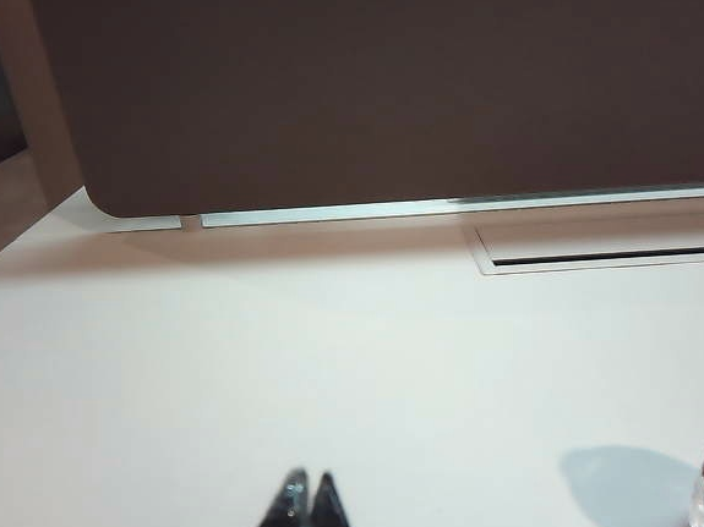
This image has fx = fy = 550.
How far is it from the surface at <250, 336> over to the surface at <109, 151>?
29.8 cm
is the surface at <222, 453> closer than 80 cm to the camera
Yep
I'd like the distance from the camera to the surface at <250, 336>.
44.4 cm
